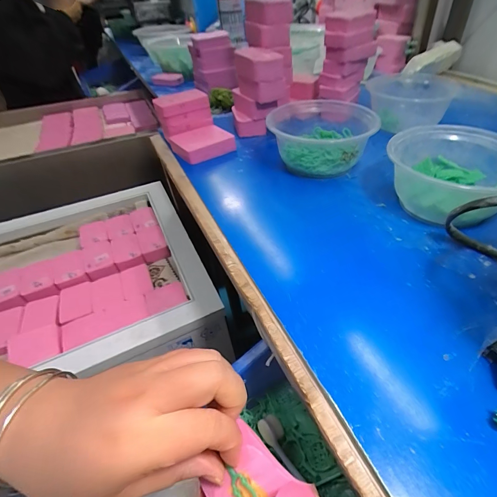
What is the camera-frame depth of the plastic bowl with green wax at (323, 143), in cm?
40.0
